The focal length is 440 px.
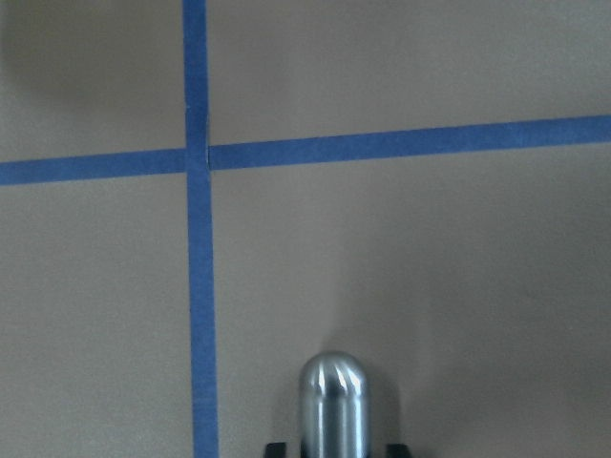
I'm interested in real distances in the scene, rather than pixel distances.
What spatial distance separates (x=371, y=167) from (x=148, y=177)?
8.9 cm

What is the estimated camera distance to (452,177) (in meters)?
0.165

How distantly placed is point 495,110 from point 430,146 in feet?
0.088

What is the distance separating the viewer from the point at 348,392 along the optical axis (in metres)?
0.152

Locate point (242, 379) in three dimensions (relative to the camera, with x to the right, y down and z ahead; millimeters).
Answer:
(-25, 57, 170)

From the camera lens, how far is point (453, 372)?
16.1 cm

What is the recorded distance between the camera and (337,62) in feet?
0.565

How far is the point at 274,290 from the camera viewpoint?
170 mm

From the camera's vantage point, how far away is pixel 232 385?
170mm

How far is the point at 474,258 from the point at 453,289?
0.014 meters

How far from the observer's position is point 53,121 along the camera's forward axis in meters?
0.185

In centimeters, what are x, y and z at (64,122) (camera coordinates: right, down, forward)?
(-10.1, -4.5, 18.5)

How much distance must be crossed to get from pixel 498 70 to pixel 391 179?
5.6cm

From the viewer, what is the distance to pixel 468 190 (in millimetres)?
164

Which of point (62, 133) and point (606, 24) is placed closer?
point (606, 24)

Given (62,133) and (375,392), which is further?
(62,133)

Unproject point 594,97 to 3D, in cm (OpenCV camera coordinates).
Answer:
(10.4, -4.9, 16.0)

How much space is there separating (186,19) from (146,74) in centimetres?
2.8

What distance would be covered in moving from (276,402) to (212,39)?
145 millimetres

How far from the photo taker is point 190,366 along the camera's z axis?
17.3 centimetres
